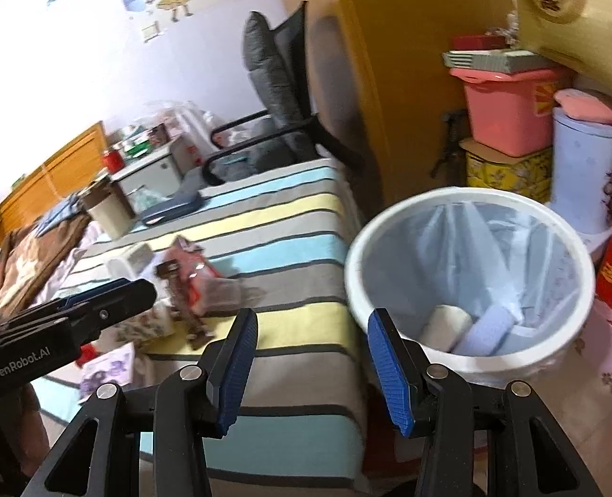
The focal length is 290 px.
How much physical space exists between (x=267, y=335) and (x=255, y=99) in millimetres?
1273

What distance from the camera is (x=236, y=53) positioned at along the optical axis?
1.115 m

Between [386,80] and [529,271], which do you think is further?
[386,80]

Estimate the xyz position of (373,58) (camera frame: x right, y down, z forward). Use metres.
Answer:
(0.152, -0.432, 0.554)

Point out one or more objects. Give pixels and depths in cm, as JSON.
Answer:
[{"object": "white bin", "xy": [469, 271], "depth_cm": 34.3}, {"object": "purple roll", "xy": [488, 331], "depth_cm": 29.9}, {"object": "pale blue bag", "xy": [484, 252], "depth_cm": 32.6}]

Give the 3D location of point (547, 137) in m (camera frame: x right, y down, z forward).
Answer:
(0.581, -0.264, 0.486)

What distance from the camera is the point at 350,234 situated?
14.79 inches

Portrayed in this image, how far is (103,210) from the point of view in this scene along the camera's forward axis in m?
0.503

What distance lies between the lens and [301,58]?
0.563 metres

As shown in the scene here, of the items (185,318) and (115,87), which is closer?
(185,318)

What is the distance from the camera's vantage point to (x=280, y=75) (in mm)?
560

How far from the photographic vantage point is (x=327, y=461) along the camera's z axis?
0.143 metres

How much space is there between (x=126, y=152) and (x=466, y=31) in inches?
50.53

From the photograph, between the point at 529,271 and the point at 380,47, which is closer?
the point at 529,271

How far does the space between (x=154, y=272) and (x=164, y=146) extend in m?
0.845

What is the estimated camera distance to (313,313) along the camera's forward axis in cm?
24.3

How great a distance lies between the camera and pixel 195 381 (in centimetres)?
7.3

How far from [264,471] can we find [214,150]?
1.240m
